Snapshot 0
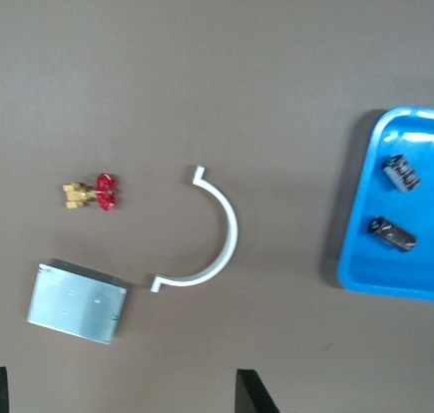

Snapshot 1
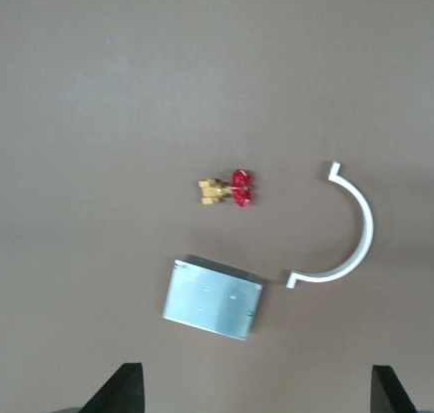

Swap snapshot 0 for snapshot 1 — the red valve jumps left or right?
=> right
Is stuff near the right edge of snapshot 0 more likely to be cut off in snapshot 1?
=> yes
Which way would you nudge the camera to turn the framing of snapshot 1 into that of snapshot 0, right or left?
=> right
